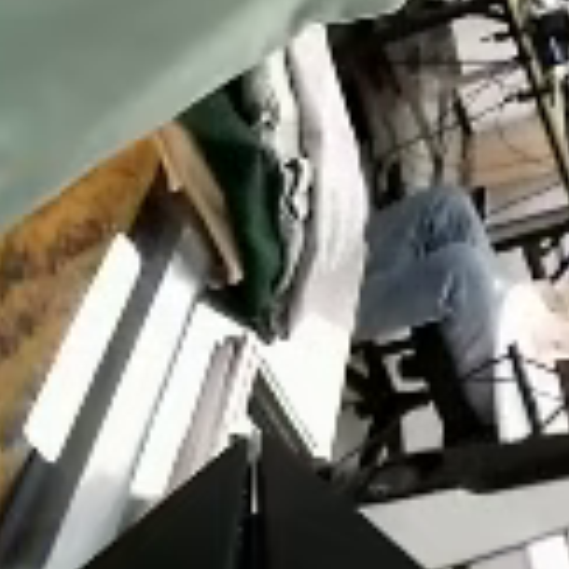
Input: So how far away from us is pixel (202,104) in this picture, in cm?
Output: I'd estimate 79.9 cm.
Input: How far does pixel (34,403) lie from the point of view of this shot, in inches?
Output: It's roughly 24.9 in from the lens.
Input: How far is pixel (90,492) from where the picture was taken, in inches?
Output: The depth is 25.5 in.
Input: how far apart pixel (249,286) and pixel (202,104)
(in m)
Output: It's about 0.167 m.
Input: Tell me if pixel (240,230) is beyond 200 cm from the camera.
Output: nope
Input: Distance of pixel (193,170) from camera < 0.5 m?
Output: nope
